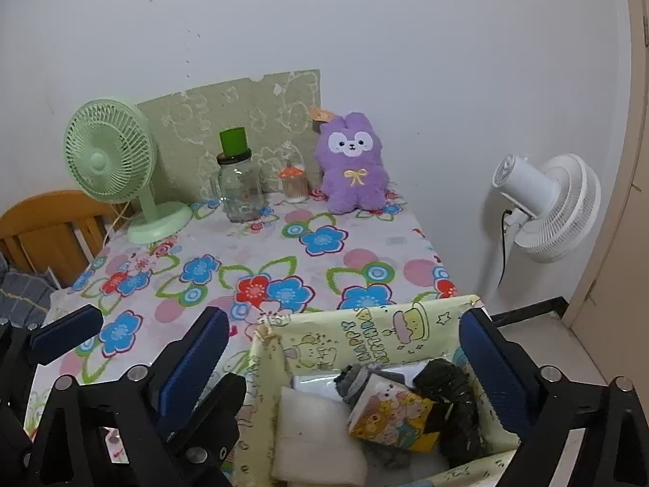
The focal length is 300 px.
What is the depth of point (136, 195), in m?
0.49
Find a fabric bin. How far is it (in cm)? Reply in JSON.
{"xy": [301, 344], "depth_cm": 24.7}
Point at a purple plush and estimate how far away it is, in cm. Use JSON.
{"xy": [349, 146], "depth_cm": 58.0}
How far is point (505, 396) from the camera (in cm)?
6.9
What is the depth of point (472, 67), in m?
0.60
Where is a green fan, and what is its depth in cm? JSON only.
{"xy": [108, 141], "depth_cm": 38.6}
